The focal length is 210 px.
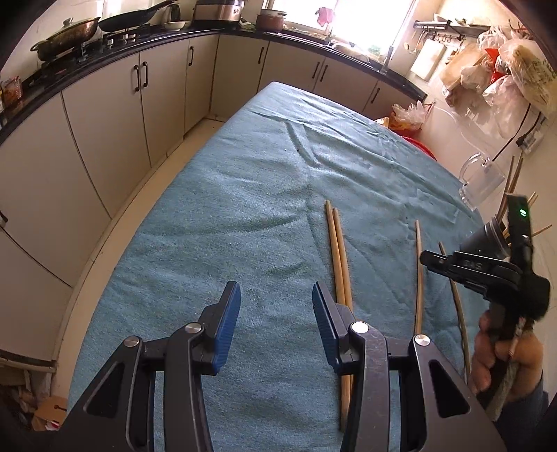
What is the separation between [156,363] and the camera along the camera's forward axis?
0.064m

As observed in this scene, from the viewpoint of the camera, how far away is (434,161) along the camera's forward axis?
0.488m

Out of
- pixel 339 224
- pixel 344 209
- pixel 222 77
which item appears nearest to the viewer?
pixel 339 224

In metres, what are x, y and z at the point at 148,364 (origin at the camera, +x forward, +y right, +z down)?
(0.063, -0.053, 0.055)

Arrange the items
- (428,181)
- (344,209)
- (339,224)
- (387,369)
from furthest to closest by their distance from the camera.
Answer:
(428,181)
(344,209)
(339,224)
(387,369)

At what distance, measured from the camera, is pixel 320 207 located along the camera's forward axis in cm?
24.1

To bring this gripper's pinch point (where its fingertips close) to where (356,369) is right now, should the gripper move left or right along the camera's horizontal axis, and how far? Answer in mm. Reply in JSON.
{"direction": "right", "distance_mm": 28}

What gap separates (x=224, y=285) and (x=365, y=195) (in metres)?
0.224

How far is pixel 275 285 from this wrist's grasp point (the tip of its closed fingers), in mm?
48

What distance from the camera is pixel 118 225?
880 millimetres

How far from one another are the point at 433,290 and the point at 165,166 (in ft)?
4.577

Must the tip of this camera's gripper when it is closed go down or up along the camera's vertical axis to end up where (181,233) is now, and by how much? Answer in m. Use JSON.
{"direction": "up", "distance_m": 0.034}

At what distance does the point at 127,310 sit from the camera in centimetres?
12.9

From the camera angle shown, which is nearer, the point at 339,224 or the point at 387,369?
the point at 387,369

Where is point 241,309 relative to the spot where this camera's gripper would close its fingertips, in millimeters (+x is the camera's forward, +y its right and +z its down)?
(28, -27, 26)

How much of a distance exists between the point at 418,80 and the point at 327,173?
5.362ft

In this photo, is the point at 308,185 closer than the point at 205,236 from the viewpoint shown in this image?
No

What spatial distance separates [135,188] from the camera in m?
0.963

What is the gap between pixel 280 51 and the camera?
100.6 cm

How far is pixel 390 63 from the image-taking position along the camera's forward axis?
118.1cm

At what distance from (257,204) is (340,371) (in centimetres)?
18.0

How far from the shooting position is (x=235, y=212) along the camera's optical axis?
205 mm

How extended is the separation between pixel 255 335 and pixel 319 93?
1483 millimetres

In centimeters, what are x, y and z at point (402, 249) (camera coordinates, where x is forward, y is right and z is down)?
(24.5, 16.5, 2.3)

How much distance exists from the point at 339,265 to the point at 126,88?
0.971m

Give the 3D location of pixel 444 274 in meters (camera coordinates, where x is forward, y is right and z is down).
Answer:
(0.197, 0.202, 0.051)

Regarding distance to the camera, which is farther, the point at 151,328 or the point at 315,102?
the point at 315,102
